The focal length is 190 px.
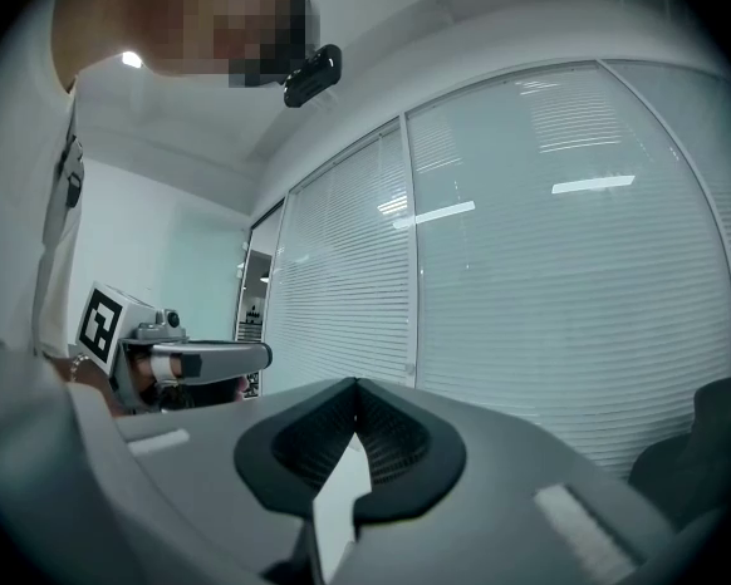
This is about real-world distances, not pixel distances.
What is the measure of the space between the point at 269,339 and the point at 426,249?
1120mm

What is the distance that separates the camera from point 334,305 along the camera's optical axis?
856mm

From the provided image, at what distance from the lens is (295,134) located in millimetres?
1768

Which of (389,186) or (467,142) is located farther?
(389,186)

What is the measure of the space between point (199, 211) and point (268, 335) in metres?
1.69

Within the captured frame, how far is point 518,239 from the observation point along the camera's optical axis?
448 mm

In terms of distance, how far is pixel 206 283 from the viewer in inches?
63.53

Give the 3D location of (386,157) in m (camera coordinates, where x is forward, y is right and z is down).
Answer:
(0.845, 0.113, -0.692)

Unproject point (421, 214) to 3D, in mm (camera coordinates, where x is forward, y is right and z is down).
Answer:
(664, 211, -292)

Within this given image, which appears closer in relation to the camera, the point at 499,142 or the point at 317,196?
the point at 499,142

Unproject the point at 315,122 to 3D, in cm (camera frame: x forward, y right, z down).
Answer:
(149.0, -48.9, -173.9)

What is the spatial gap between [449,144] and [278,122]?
2208 mm

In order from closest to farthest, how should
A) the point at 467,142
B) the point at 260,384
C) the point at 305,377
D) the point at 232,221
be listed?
1. the point at 467,142
2. the point at 305,377
3. the point at 260,384
4. the point at 232,221

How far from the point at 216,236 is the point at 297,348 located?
68.51 inches

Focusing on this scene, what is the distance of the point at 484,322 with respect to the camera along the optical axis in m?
0.48

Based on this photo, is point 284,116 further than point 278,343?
Yes

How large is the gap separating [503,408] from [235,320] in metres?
2.28

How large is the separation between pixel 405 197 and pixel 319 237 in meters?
0.54

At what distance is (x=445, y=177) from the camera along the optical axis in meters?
0.62

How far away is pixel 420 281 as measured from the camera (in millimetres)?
624

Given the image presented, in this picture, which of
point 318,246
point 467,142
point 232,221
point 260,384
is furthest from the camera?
point 232,221

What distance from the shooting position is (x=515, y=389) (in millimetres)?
393

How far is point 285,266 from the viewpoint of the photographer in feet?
4.01
